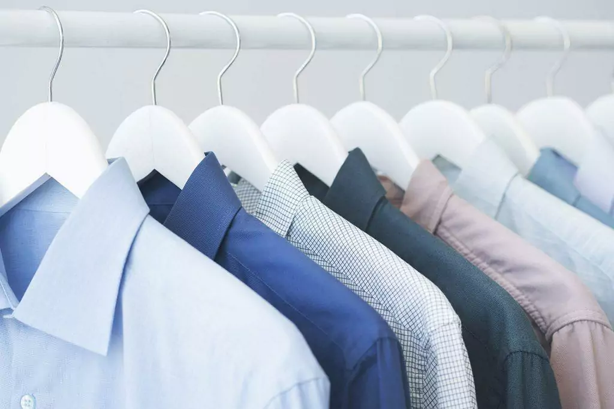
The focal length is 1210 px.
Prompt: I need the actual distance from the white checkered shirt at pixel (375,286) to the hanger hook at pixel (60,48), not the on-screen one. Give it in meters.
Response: roughly 0.287 metres

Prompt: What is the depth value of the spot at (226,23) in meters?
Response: roughly 0.983 metres

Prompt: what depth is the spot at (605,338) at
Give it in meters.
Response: roughly 0.888 metres

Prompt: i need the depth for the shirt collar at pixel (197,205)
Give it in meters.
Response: roughly 0.874 metres

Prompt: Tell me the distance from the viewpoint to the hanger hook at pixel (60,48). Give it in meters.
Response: roughly 0.884 metres

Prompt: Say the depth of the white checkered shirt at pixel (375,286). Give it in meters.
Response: roughly 0.856 metres

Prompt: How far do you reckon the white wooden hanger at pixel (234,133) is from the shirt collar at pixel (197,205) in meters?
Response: roughly 0.120 metres

